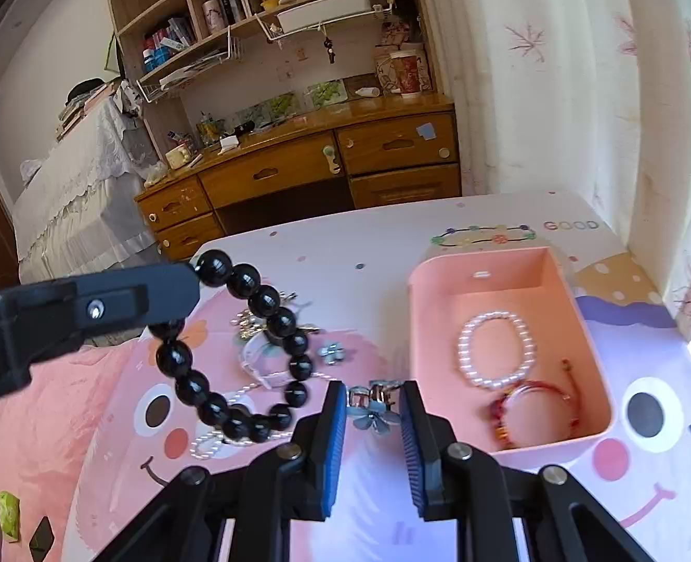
What's the depth of the spot at pixel [560, 260] in this frame? Roughly is fine. Spell it out. Twenty-nine centimetres
Is the spot at pixel [615, 485] farther from the camera than the spot at pixel [173, 214], or is it the other way around? The spot at pixel [173, 214]
Tell me: the spot at pixel [354, 409] or the spot at pixel [376, 355], which is nearer the camera? The spot at pixel [354, 409]
Give the depth of the spot at pixel [181, 84] relative to the camera. Roughly is fine. Spell it out. Ninety-six centimetres
Camera-to-spot at pixel [134, 251] range? Roughly is fine. Spell it out. One hundred thirteen centimetres
